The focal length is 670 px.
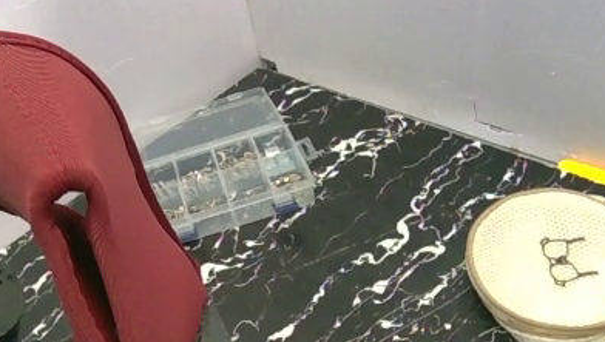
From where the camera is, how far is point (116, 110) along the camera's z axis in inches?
4.38

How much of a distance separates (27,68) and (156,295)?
0.129 ft

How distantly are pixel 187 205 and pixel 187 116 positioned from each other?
23.2 cm

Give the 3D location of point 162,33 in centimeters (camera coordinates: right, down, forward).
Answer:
(-19.6, -19.1, 93.6)

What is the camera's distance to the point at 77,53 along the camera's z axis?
841 millimetres

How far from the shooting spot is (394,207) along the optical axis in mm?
776

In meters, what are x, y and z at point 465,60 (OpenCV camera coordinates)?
(0.187, -0.127, 0.836)

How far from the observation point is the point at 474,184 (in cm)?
78.9

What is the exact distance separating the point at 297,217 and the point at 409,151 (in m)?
0.17

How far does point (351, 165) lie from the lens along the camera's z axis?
845mm

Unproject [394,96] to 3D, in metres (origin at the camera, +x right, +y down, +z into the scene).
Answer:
(0.118, -0.097, 0.929)

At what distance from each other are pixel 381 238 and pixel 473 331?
0.15 metres

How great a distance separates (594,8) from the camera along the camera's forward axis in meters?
0.71

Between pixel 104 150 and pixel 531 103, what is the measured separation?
30.41 inches

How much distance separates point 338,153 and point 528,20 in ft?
0.84

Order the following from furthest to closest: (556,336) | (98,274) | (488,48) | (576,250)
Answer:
(488,48) > (576,250) > (556,336) > (98,274)

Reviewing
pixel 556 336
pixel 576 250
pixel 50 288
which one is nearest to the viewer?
pixel 556 336

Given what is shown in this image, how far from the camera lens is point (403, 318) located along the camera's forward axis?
0.65 m

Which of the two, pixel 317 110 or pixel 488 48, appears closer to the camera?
pixel 488 48

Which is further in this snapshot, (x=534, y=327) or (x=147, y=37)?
(x=147, y=37)

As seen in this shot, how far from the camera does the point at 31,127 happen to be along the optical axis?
8.9 centimetres

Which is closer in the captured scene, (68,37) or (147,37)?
(68,37)

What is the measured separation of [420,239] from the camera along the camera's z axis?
0.73 m
